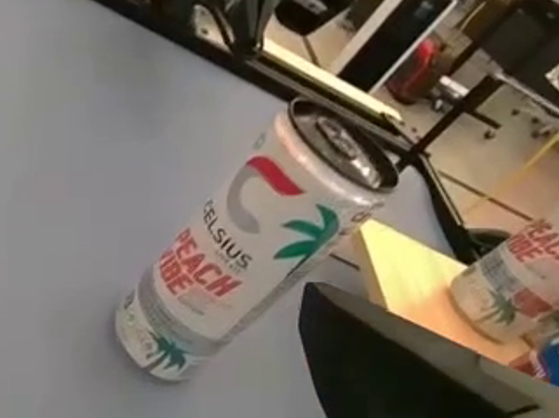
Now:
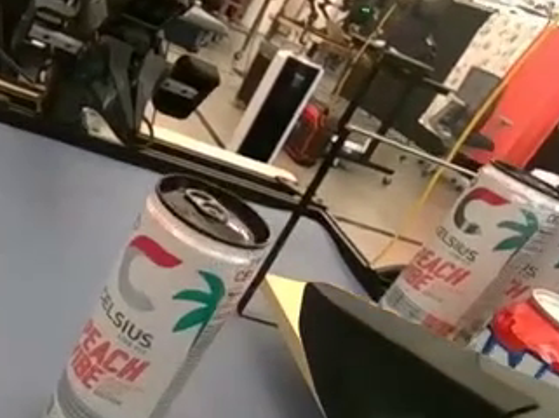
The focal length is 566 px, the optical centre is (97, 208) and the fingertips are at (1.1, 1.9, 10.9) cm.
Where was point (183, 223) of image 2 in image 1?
[312, 153]
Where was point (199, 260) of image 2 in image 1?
[320, 194]
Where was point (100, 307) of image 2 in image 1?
[201, 219]
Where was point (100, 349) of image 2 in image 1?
[193, 259]
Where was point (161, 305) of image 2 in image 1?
[267, 230]
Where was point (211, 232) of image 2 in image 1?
[339, 167]
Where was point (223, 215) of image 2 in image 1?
[353, 151]
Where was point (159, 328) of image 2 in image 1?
[260, 251]
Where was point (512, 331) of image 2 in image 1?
out of view
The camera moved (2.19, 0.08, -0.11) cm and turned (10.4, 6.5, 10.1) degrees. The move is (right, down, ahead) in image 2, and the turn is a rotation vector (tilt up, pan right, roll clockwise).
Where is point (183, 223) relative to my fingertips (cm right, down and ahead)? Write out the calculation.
Match in image 1: (312, 153)
Lens distortion: small
Corrected for the turn = (312, 153) rotated by (-10.4, -6.5, -10.1) degrees = (237, 226)
Parallax in x = 237 - 183 = 54 px
Pixels from centre = 237 - 97 = 140 px
Depth = (focal length * move right - pixels from centre * move ahead) / parallax = (566 * 2.19 - 140 * (-0.11)) / 54 = (1239.54 - (-15.4)) / 54 = 1254.94 / 54 = 23.2 cm
Right of the camera = (x - centre x) * depth / focal length = (183 - 97) * 23.2 / 566 = 3.5 cm
Down from the camera = (y - centre y) * depth / focal length = (223 - 208) * 23.2 / 566 = 0.6 cm
Offset = (right, down, depth) - fingertips = (3.5, 0.6, 23.2) - (1.1, 1.9, 10.9) = (2.4, -1.3, 12.3) cm
If I closed now, would that point be between the fingertips? no
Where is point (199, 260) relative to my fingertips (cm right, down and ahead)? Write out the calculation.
Match in image 1: (320, 194)
Lens distortion: small
Corrected for the turn = (320, 194) rotated by (-10.4, -6.5, -10.1) degrees = (253, 263)
Parallax in x = 253 - 199 = 54 px
Pixels from centre = 253 - 97 = 156 px
Depth = (focal length * move right - pixels from centre * move ahead) / parallax = (566 * 2.19 - 156 * (-0.11)) / 54 = (1239.54 - (-17.16)) / 54 = 1256.7 / 54 = 23.3 cm
Right of the camera = (x - centre x) * depth / focal length = (199 - 97) * 23.3 / 566 = 4.2 cm
Down from the camera = (y - centre y) * depth / focal length = (260 - 208) * 23.3 / 566 = 2.1 cm
Offset = (right, down, depth) - fingertips = (4.2, 2.1, 23.3) - (1.1, 1.9, 10.9) = (3.1, 0.2, 12.4) cm
If I closed now, would that point be between the fingertips? no
